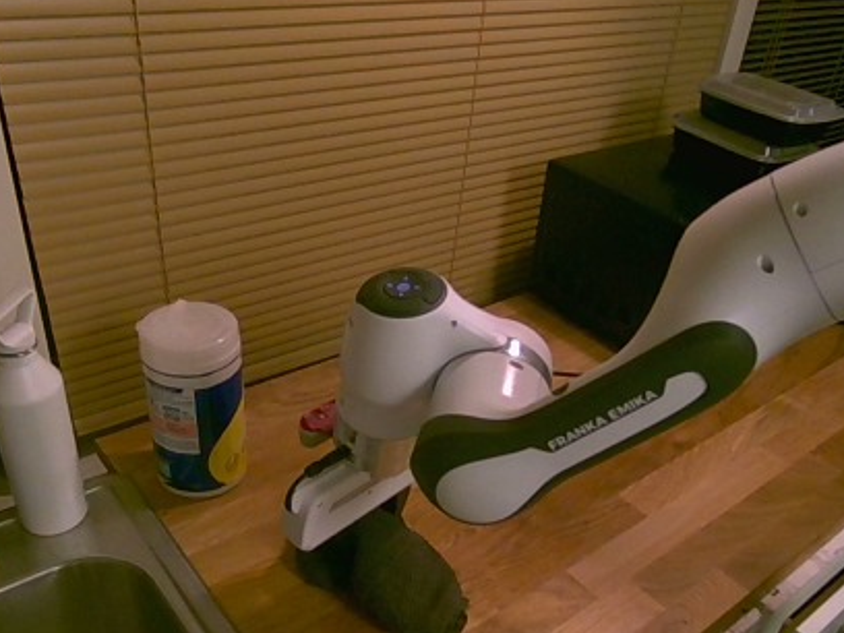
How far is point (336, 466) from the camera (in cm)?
72.8
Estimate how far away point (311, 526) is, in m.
0.73
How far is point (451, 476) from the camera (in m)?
0.59
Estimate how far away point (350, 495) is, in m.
0.75
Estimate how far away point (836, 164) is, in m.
0.51
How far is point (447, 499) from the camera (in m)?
0.60
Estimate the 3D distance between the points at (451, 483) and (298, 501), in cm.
18.2
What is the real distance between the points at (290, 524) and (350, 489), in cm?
6.4
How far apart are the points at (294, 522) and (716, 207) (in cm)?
43.7
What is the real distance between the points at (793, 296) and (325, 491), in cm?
40.1
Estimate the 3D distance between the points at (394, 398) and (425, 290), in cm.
9.1
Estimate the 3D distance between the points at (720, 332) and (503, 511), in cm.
20.0
